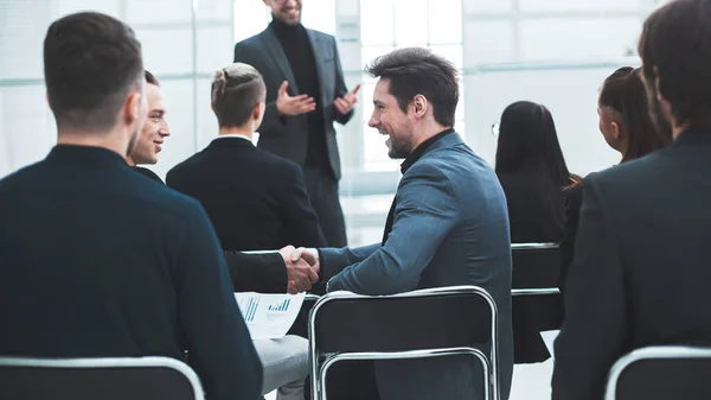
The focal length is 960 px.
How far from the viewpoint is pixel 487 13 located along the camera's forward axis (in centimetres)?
593

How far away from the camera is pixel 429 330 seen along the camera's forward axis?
6.93ft

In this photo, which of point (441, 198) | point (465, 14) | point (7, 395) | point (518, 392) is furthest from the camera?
point (465, 14)

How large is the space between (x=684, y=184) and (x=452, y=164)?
106 centimetres

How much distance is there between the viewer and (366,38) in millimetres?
5926

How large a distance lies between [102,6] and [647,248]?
5.32m

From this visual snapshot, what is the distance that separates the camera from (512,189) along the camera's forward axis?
126 inches

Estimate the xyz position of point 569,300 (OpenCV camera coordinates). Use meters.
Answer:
(0.30, 0.14, 1.34)

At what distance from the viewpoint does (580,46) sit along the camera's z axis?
595 cm

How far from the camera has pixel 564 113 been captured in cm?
591

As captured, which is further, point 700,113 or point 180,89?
point 180,89

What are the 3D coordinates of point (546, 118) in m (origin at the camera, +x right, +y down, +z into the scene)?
(0.66, -0.28, 3.34)

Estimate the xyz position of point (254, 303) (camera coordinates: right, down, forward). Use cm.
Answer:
(-25, 25, 237)

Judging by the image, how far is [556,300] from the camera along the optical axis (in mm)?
2842

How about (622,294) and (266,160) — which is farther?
(266,160)

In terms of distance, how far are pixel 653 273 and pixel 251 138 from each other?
196 cm

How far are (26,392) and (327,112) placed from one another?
124 inches

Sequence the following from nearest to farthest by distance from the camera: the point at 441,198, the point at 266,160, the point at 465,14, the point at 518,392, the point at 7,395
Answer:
the point at 7,395, the point at 441,198, the point at 266,160, the point at 518,392, the point at 465,14

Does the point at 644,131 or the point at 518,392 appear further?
the point at 518,392

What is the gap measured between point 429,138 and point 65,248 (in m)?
1.39

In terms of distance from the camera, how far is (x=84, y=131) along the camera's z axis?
4.53ft

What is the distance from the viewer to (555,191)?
126 inches

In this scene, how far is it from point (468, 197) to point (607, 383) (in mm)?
1052
